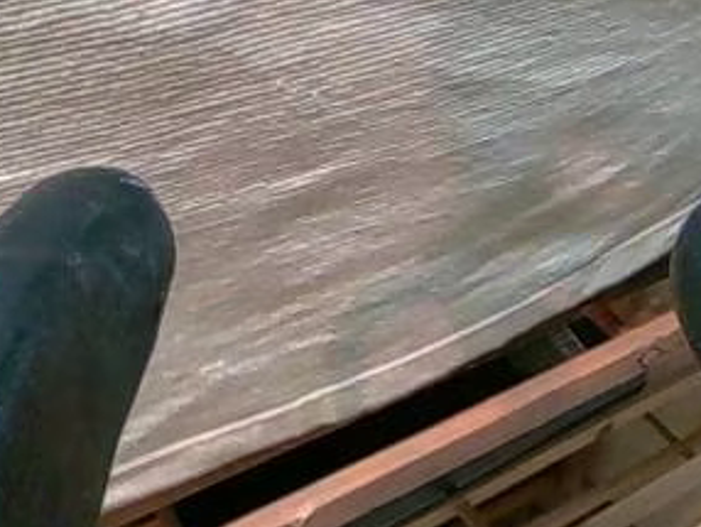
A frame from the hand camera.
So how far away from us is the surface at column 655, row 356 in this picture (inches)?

Roughly 13.3 inches from the viewpoint.

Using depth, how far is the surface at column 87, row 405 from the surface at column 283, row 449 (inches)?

I get 7.3 inches.

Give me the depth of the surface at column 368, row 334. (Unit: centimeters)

Estimated at 25.1 centimeters.

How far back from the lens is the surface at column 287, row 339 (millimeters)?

Roughly 237 millimeters from the viewpoint.

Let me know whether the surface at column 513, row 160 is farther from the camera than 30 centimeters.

No.

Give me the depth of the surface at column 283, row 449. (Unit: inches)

It's roughly 10.3 inches from the lens.

